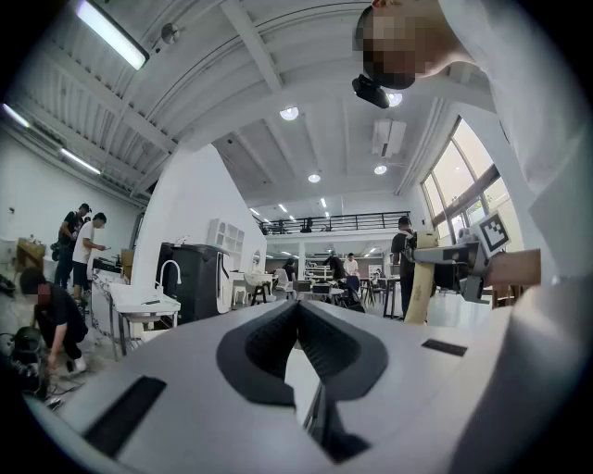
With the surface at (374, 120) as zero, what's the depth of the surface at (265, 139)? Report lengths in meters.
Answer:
1.36
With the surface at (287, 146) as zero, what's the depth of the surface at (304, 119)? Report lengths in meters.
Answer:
-1.22
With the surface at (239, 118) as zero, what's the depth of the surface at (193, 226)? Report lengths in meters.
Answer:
1.18
